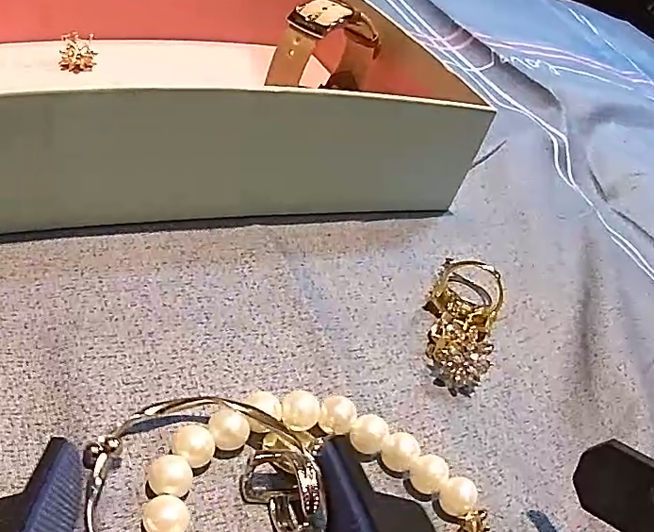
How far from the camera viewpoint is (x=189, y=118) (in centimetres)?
15.5

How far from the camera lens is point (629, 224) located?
296mm

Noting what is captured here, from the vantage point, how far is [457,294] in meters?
0.189

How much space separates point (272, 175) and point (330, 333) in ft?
0.179

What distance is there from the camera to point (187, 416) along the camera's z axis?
0.130m

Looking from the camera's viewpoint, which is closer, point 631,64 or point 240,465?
point 240,465

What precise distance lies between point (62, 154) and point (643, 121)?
40.8cm

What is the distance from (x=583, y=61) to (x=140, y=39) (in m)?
0.388

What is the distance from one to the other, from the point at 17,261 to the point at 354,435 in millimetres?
104

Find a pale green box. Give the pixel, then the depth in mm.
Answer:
(187, 157), 164 mm

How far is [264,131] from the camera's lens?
0.169m

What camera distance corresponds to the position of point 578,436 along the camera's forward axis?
0.534ft

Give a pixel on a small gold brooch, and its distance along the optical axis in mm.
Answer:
(72,52), 237 mm

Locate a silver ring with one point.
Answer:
(282, 491)

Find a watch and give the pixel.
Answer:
(325, 42)

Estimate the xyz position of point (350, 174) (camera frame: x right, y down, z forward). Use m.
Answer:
(0.008, -0.031, 0.197)

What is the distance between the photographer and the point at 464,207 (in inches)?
9.38

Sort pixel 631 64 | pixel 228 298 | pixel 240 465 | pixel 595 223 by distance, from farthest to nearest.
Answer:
1. pixel 631 64
2. pixel 595 223
3. pixel 228 298
4. pixel 240 465

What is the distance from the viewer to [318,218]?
20.4cm

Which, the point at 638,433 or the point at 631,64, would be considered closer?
the point at 638,433

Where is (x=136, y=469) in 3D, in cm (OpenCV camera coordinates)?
(-4.1, 4.5, 11.6)
